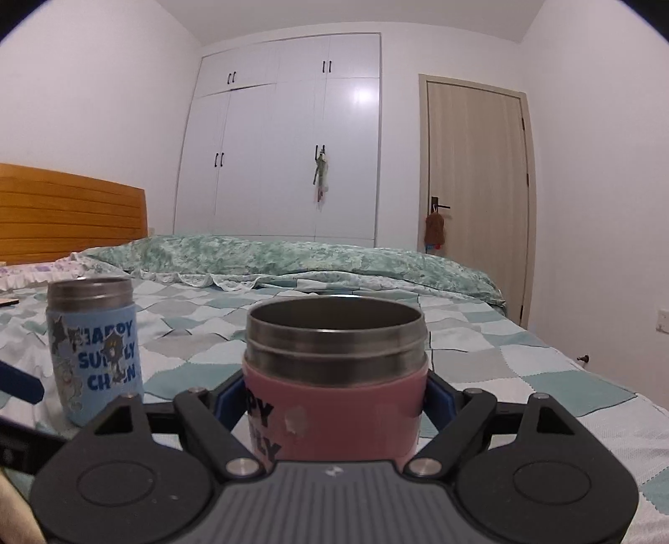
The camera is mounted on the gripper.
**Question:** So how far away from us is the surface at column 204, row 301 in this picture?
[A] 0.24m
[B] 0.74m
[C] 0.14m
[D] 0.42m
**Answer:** B

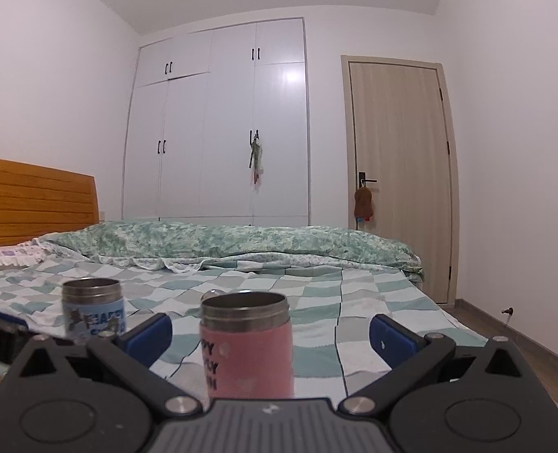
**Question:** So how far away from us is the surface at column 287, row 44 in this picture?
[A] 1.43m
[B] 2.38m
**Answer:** B

